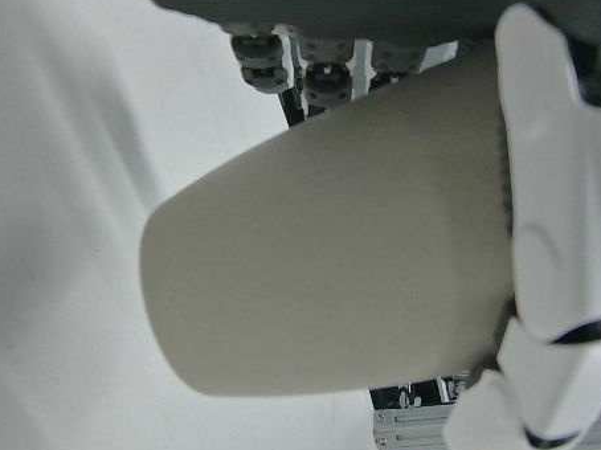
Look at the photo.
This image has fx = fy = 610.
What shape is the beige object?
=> Tapered, with rounded corners
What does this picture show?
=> A plain beige, cup-like object is held by white and dark robotic fingers above a pale surface.
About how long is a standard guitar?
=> A standard full-size guitar is about one metre long.
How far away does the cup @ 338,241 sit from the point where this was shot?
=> 4.4 in
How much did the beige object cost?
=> I can't tell its price from the photo.
